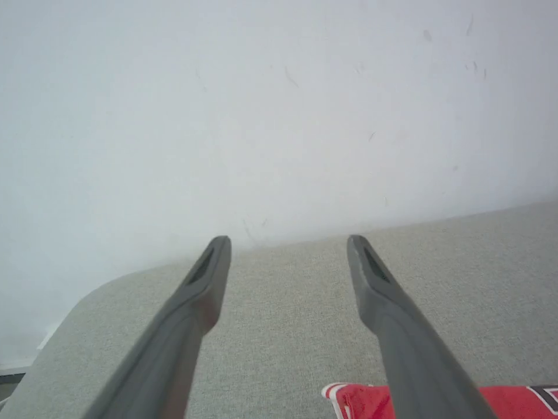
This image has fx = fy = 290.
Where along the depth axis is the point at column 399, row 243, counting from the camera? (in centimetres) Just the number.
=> 36.0
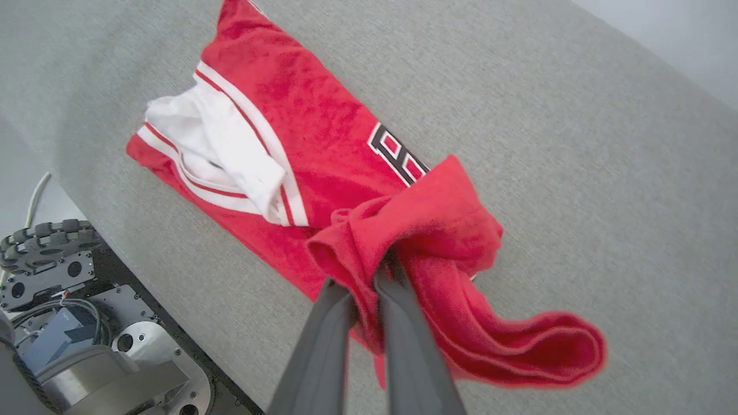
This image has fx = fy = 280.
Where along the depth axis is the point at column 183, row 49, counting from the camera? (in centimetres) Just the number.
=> 25.8
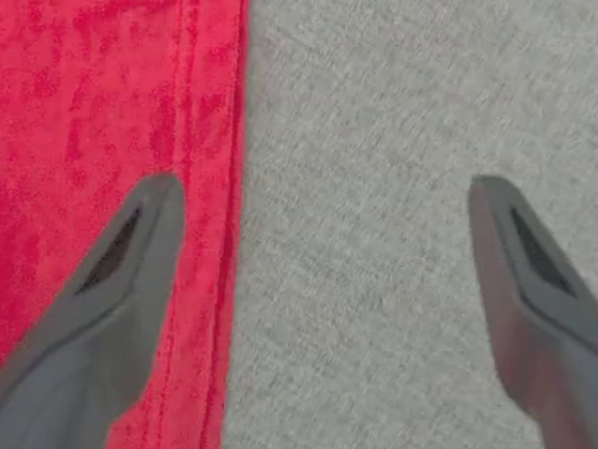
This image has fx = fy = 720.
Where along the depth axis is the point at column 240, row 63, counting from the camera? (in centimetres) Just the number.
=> 20.7
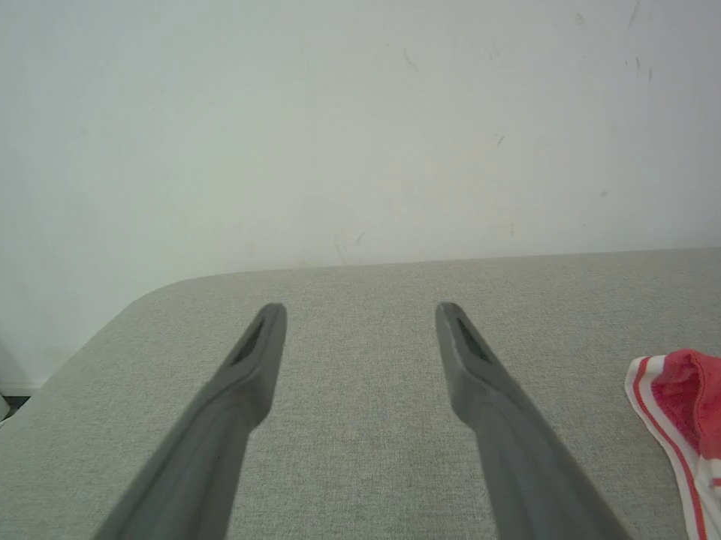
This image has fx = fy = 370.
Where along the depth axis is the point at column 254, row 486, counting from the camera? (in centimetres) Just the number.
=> 21.3
